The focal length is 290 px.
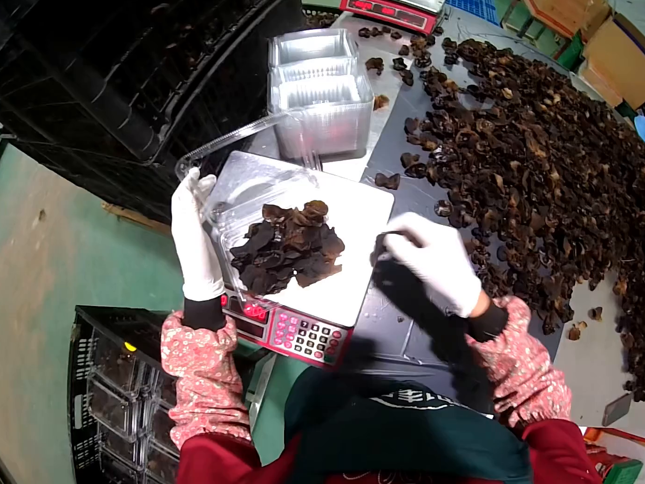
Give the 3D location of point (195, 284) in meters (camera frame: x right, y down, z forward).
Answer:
(-0.148, 0.047, 0.306)

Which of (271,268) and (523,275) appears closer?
(271,268)

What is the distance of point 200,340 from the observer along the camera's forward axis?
294mm

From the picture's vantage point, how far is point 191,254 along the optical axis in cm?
30.2

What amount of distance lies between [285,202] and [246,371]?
0.452m

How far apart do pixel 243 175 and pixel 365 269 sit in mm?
252

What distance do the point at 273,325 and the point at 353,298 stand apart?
143 millimetres

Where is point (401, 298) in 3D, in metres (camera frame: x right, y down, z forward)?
(0.146, 0.103, 0.503)

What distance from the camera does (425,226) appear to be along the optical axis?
307 mm

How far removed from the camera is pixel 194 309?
0.311 meters

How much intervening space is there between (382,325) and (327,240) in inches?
8.10

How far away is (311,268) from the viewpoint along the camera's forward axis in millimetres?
383

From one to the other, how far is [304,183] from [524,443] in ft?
1.522

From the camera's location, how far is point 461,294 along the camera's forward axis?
0.940 feet

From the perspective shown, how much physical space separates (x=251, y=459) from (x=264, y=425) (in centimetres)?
110.4

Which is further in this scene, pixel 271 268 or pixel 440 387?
pixel 440 387

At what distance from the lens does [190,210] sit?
0.968 feet

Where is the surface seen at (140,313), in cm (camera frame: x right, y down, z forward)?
(-50.3, 18.2, 64.9)

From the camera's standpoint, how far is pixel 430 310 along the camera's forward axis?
0.498 meters

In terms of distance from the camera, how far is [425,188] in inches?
21.68
